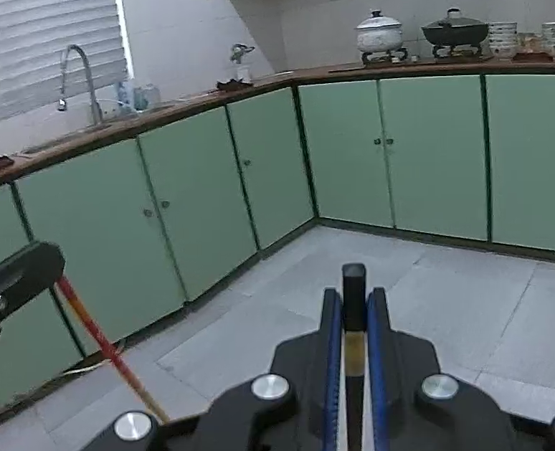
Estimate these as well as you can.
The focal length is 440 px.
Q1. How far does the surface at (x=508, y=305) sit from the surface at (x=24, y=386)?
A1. 68.4 in

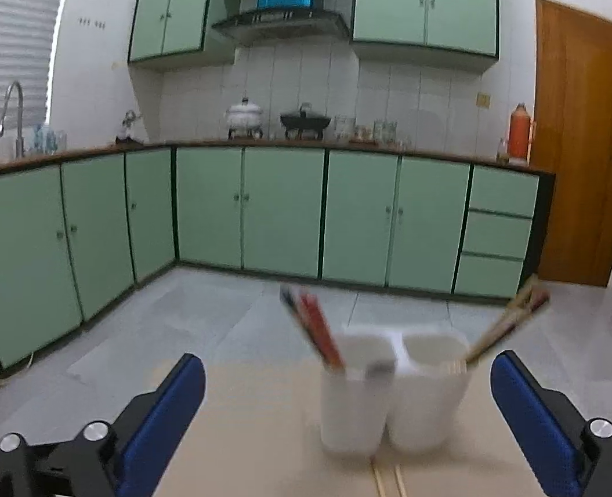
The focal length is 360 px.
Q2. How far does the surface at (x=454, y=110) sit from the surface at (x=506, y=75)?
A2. 17.5 in

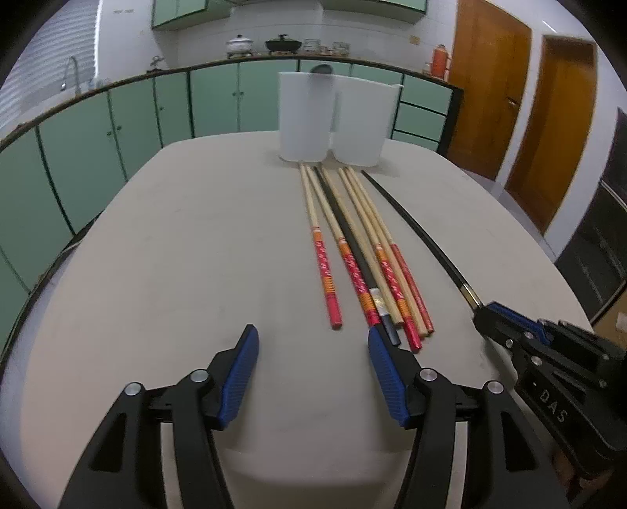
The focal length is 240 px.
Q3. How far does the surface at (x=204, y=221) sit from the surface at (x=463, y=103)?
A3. 98.2 in

